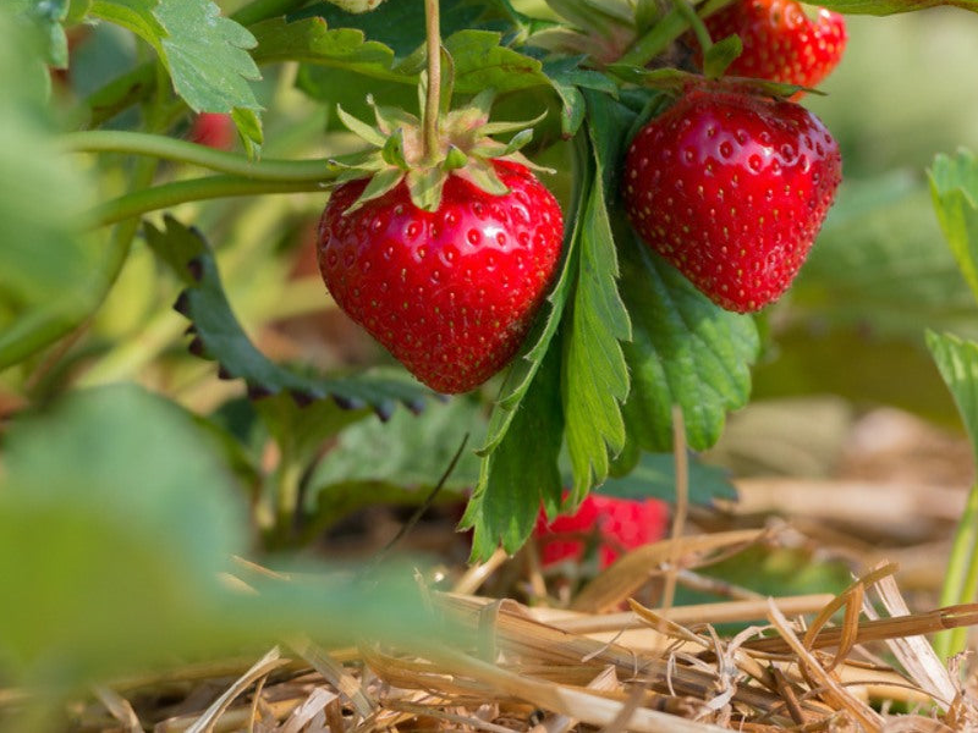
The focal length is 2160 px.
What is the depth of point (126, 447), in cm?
20.6
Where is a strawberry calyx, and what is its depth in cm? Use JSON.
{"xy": [435, 164], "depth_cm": 30.8}
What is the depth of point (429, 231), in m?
0.309
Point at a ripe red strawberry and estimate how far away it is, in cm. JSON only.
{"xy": [445, 271], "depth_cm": 30.8}
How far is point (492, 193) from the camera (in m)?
0.308
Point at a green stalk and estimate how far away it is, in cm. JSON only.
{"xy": [196, 154], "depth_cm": 30.7}
